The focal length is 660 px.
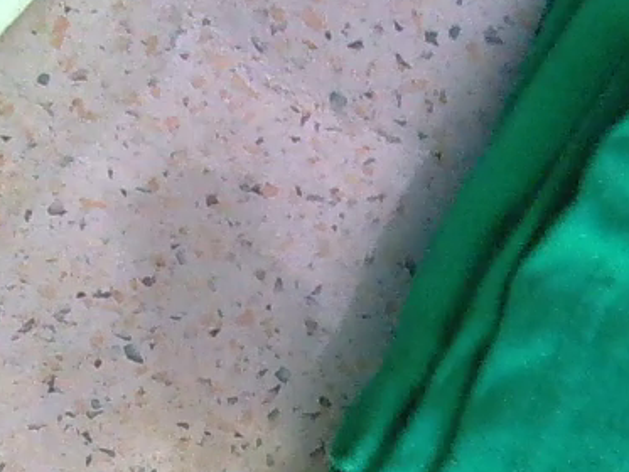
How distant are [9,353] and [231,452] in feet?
0.151

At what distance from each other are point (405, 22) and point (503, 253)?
0.155 feet

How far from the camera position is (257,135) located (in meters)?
0.123

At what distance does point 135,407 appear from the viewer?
120 millimetres

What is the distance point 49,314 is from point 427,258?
0.236 ft

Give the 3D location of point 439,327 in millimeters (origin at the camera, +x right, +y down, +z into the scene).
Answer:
(23, 18, 127)

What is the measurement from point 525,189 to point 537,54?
0.086 ft

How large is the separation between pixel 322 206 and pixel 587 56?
0.057 meters

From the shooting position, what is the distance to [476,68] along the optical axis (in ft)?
0.432

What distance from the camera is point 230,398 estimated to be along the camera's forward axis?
0.123m

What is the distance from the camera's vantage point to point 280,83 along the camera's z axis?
12.4 cm

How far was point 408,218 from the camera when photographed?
0.130 metres

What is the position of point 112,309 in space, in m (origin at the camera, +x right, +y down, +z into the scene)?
(-0.038, 0.014, 0.119)

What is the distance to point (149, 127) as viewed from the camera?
119 millimetres

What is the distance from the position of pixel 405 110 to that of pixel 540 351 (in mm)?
53

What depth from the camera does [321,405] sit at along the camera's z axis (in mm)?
127

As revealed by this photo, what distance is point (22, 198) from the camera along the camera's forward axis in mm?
115

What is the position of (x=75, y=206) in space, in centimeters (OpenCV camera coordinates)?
(-4.4, -0.5, 11.7)
